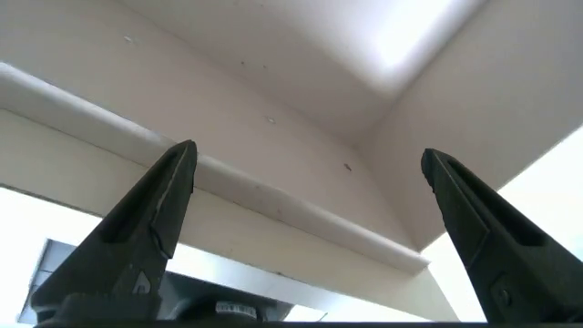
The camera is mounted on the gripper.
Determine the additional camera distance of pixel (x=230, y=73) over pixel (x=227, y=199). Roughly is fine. 93mm
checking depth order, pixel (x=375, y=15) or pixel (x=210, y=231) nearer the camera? pixel (x=210, y=231)
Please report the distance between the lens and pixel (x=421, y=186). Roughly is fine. 211mm
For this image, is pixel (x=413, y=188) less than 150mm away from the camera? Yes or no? no
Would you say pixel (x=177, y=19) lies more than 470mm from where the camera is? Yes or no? no
